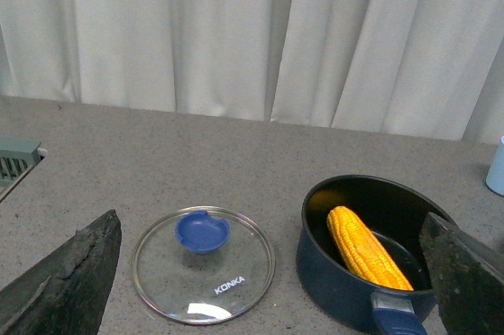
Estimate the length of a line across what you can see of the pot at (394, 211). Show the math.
True span ≈ 17.7 cm
Edge pixels: (366, 331), (380, 178)
Span in pixels = √((380 − 366)² + (331 − 178)²) = 154 px
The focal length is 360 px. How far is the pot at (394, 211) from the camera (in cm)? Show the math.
Depth = focal length × true span / span in pixels = 360 × 17.7 / 154 = 41.4 cm
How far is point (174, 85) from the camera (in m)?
0.730
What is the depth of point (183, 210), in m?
0.505
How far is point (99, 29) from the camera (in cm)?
67.4
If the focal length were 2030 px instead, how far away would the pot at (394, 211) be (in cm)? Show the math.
Depth = focal length × true span / span in pixels = 2030 × 17.7 / 154 = 233.3 cm
